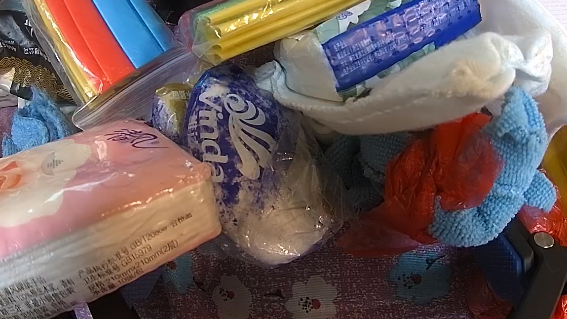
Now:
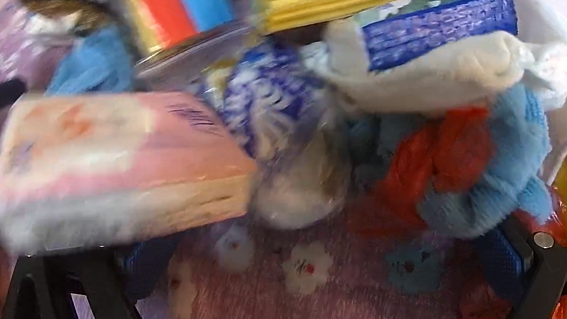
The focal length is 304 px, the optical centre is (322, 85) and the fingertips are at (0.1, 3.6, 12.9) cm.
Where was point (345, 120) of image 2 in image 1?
[317, 143]
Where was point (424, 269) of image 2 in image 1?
[431, 277]
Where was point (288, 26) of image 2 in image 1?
[241, 50]
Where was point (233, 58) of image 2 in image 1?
[184, 84]
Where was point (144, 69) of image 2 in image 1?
[83, 117]
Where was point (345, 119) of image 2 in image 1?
[317, 142]
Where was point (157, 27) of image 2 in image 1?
[90, 69]
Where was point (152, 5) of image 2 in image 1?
[82, 44]
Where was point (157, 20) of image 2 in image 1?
[90, 60]
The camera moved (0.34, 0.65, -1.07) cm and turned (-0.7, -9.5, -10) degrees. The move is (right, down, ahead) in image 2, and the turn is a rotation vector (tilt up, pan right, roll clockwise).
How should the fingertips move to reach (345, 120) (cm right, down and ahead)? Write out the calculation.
Match in image 1: (317, 143)
Lens distortion: small
Corrected for the turn = (317, 143) rotated by (0.7, 9.5, 10) degrees = (358, 142)
Parallax in y = 142 - 120 = 22 px
Pixels from centre = 142 - 85 = 57 px
Depth = (focal length * move down - pixels from centre * move ahead) / parallax = (304 * 0.65 - 57 * (-1.07)) / 22 = (197.6 - (-60.99)) / 22 = 258.59 / 22 = 11.8 cm
Right of the camera = (x - centre x) * depth / focal length = (345 - 322) * 11.8 / 304 = 0.9 cm
Down from the camera = (y - centre y) * depth / focal length = (120 - 85) * 11.8 / 304 = 1.4 cm
From the fingertips = (right, down, depth) - fingertips = (0.9, 1.4, 11.8) - (0.1, 3.6, 12.9) = (0.8, -2.2, -1.1) cm
If I closed now, would that point be between the fingertips? no
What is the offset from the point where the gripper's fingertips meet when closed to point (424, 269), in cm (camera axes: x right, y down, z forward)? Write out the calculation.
Match in image 1: (431, 277)
Lens distortion: too large to triangulate
Depth by eye: about 9.5 cm
Right of the camera: about 3.9 cm
Down from the camera: about 7.0 cm
From the fingertips = (right, down, depth) - fingertips = (3.9, 7.0, 9.5) - (0.1, 3.6, 12.9) = (3.8, 3.4, -3.4) cm
If I closed now, would that point be between the fingertips? no
